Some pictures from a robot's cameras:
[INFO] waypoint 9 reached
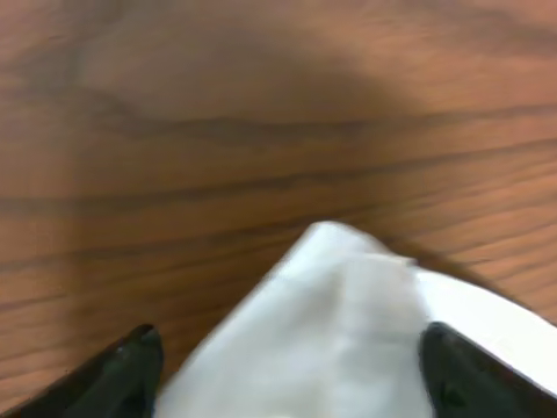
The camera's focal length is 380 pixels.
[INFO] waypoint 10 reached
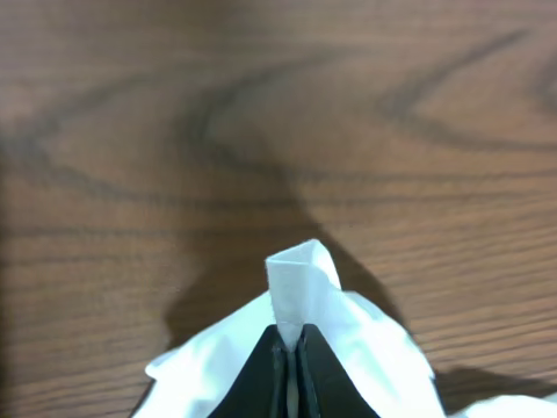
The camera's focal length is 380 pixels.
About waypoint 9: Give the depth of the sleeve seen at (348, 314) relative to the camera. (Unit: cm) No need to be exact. roughly 10 cm
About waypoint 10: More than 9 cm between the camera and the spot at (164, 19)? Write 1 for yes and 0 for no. 1
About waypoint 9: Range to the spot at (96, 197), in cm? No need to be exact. roughly 11 cm
